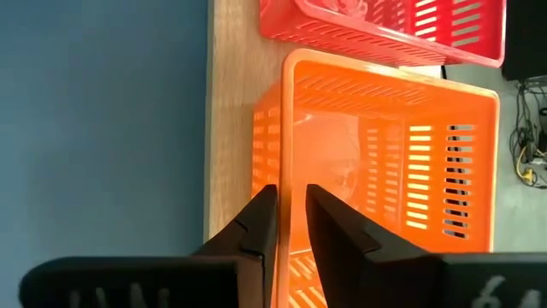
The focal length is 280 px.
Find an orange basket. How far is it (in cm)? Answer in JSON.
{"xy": [376, 171], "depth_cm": 20.9}
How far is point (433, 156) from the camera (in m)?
0.190
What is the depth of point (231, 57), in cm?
15.9
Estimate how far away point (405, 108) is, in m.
0.179
